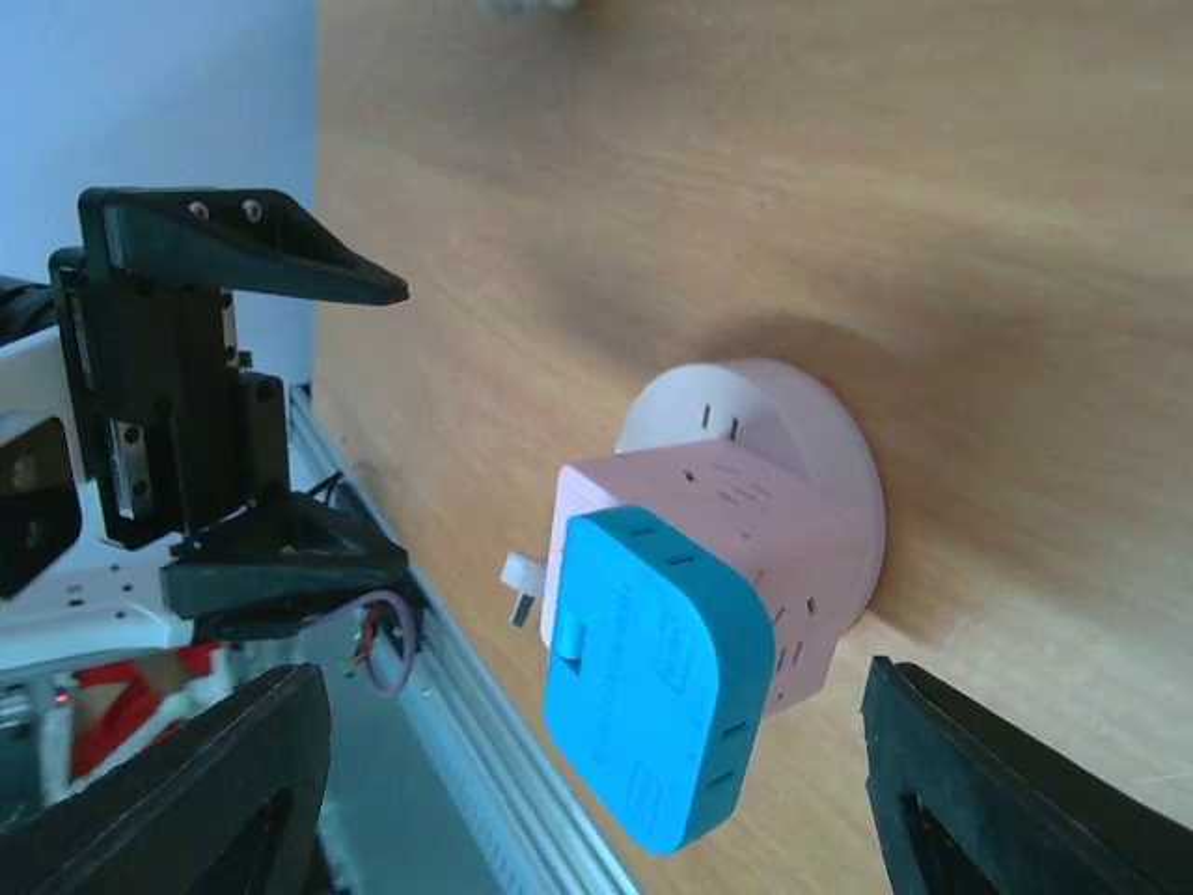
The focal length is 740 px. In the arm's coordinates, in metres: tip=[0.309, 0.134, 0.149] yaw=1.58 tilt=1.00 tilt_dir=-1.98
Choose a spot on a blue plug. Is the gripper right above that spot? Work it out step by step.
Blue plug: pixel (653, 690)
Where the gripper would land: (1074, 550)
Gap right in the image ≈ -0.035 m
Gap up in the image ≈ -0.022 m
Image right, in the arm's axes = (cos(yaw), sin(yaw)) = (cos(1.58), sin(1.58)) = (-0.009, 1.000)
Image up, in the arm's axes = (-sin(yaw), cos(yaw)) = (-1.000, -0.009)
Move = gap right × image right + gap up × image up = -0.035 × (-0.009, 1.000) + (-0.022) × (-1.000, -0.009) = (0.022, -0.035) m
Target = tip + move = (0.309, 0.134) + (0.022, -0.035) = (0.331, 0.099) m
Distance to move = √(0.022² + (-0.035)²) = 0.041 m
Lined up (within 0.02 m)? 0.041 ≥ 0.02, so no
